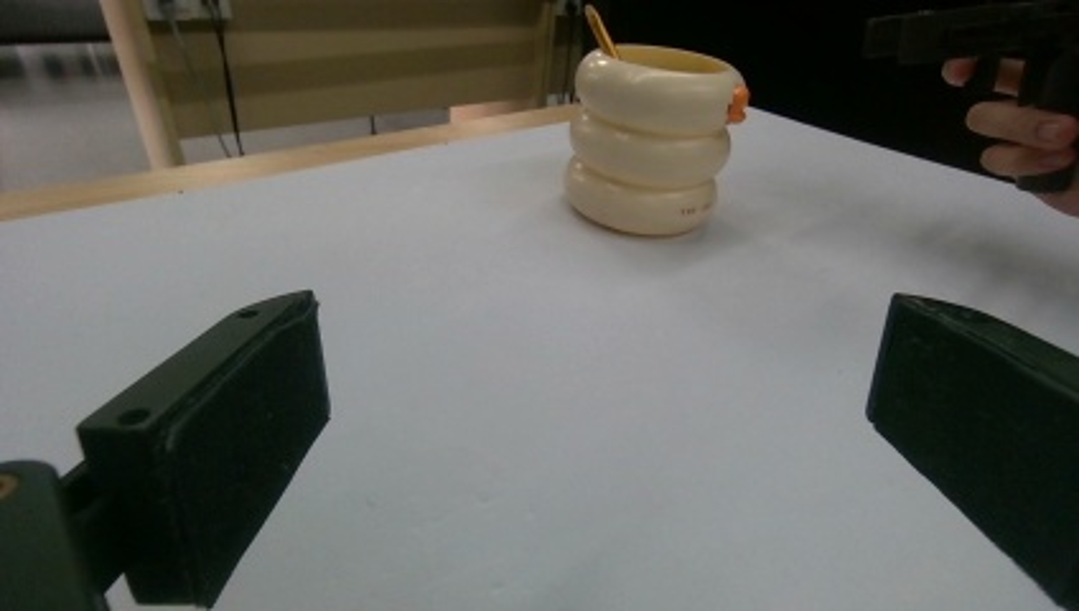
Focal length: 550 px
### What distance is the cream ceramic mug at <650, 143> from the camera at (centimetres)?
31.7 centimeters

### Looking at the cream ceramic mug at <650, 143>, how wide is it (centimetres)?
9.7 centimeters

